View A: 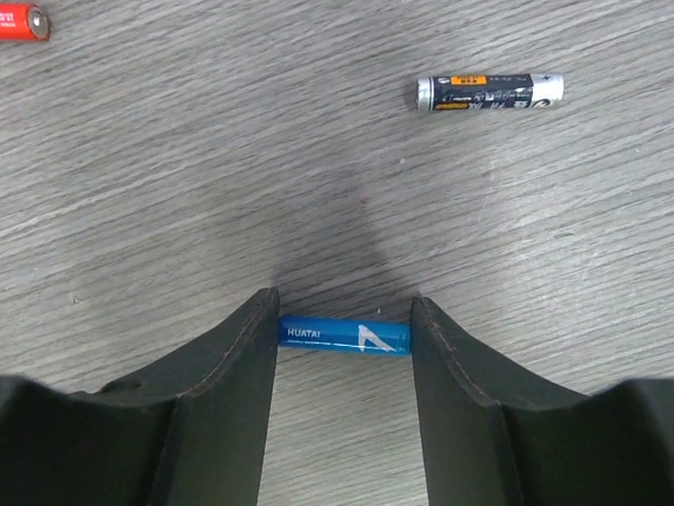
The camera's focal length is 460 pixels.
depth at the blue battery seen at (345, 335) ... 15 centimeters
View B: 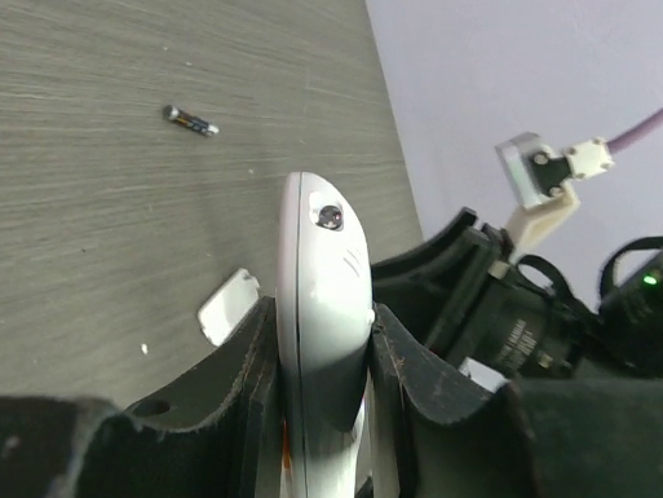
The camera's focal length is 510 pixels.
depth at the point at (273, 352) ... 11 centimeters
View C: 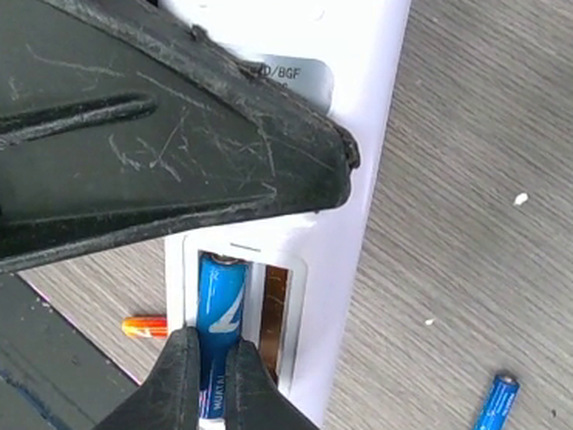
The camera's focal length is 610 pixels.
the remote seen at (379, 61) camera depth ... 10 centimeters
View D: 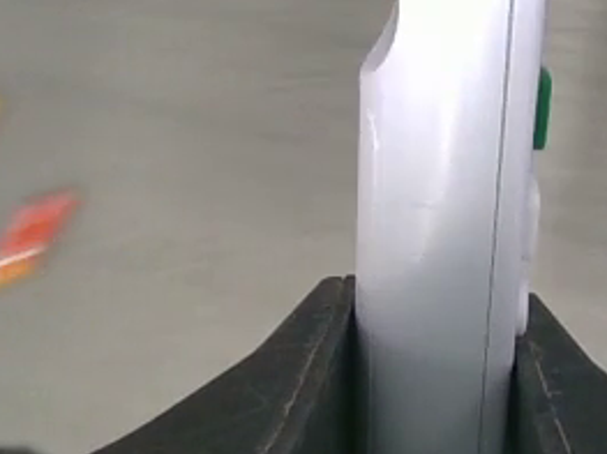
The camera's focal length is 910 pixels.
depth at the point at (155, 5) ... 36 centimeters
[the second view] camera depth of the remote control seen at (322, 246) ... 10 centimeters
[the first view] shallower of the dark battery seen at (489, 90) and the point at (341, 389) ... the dark battery seen at (489, 90)
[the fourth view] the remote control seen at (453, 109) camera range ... 10 centimeters
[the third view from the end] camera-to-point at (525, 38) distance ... 67 centimeters
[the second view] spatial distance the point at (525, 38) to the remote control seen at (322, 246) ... 68 centimeters
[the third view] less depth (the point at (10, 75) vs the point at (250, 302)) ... the point at (10, 75)
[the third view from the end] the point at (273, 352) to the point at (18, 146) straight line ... 20 centimeters
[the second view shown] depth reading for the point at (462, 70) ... 71 centimeters
